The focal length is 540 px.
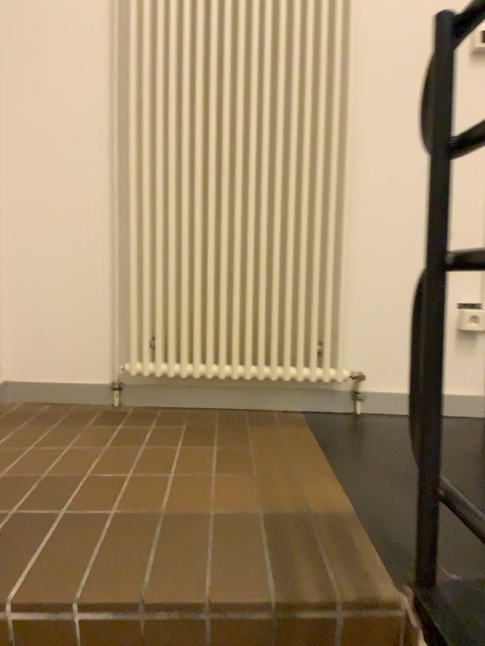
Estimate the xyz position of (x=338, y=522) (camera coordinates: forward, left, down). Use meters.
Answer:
(1.10, -0.20, 0.42)

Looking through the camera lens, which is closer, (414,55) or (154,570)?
(154,570)

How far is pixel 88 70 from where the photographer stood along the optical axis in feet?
6.45

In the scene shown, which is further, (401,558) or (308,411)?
(308,411)

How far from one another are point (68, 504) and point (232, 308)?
97 centimetres

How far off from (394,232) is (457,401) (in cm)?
62

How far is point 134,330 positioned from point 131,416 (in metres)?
0.31

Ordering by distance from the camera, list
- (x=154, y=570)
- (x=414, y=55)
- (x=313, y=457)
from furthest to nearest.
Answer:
(x=414, y=55)
(x=313, y=457)
(x=154, y=570)

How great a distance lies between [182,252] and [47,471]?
2.89 ft

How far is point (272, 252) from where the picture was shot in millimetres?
1900

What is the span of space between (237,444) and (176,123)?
1.11m

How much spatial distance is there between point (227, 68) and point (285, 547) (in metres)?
1.55

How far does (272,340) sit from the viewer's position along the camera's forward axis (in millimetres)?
1935

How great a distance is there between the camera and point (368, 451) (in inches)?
61.3

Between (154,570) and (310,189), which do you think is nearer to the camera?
(154,570)

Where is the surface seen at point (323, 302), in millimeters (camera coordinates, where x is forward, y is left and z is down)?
(1892, -285, -46)

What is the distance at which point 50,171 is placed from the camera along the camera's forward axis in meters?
2.00

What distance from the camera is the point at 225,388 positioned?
2.02 meters

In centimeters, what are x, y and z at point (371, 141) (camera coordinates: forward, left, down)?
(187, -45, -60)

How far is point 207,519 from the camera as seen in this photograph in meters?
1.10

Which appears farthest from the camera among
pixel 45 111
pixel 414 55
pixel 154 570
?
pixel 45 111

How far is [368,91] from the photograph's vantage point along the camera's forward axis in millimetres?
1860

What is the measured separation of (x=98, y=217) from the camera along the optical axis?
2.00m
